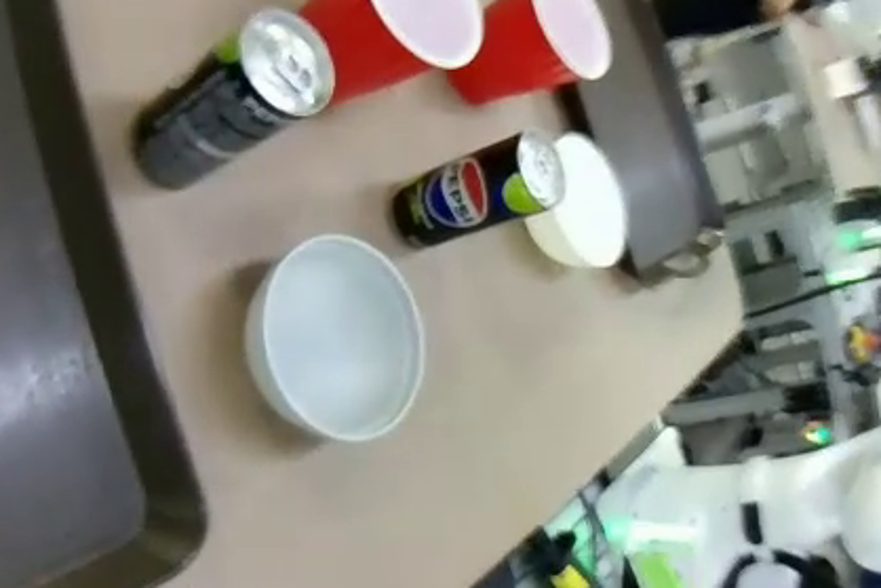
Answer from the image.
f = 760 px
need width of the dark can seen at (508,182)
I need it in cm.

~4.7 centimetres

